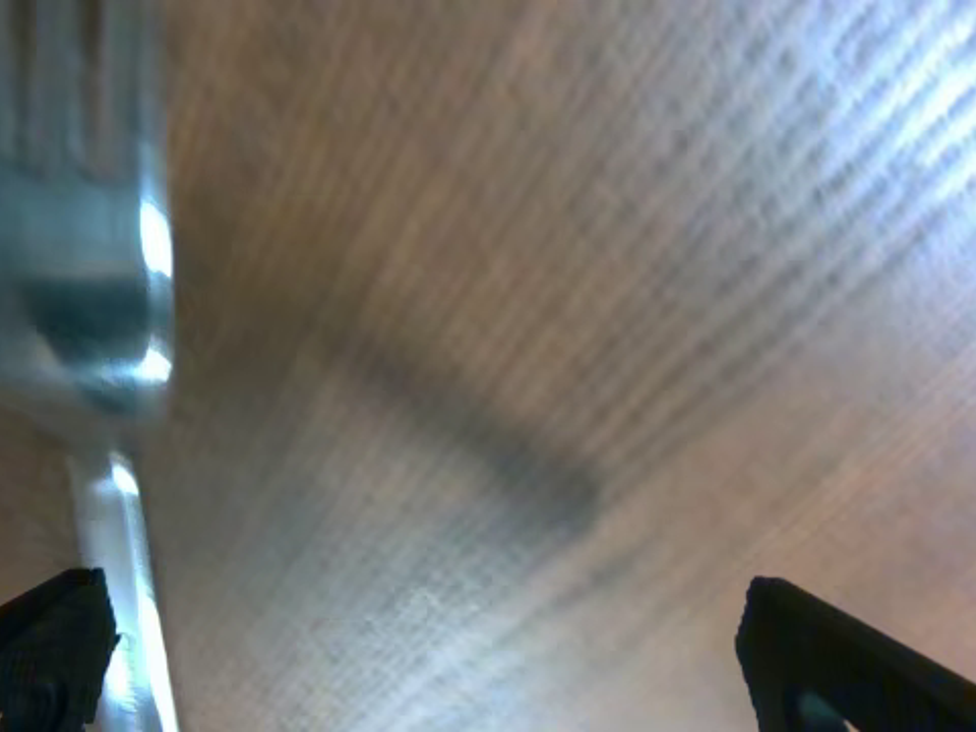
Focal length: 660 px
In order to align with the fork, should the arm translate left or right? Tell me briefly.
Left, no doubt.
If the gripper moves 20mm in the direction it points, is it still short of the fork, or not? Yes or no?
No.
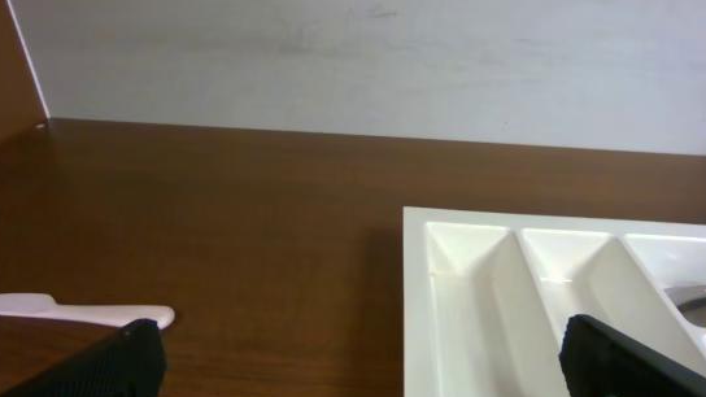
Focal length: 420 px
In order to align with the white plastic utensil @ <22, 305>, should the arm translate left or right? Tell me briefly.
Left, no doubt.
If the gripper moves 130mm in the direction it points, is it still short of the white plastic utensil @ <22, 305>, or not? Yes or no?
Yes.
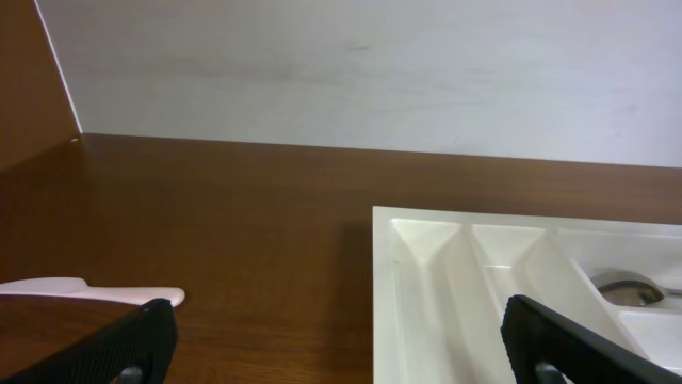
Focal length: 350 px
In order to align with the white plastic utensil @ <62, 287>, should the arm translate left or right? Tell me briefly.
Left, no doubt.
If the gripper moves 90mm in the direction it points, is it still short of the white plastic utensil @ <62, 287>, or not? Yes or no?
Yes.
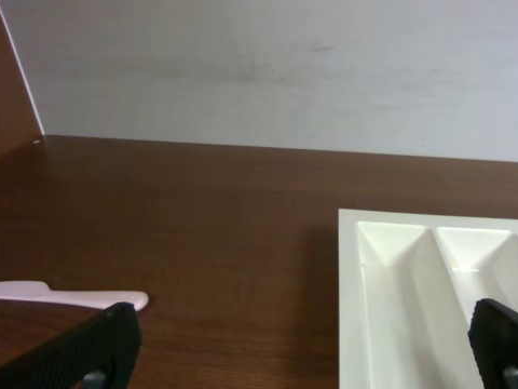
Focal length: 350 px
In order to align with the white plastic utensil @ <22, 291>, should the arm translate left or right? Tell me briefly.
Left, no doubt.
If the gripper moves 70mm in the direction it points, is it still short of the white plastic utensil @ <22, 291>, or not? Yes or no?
Yes.
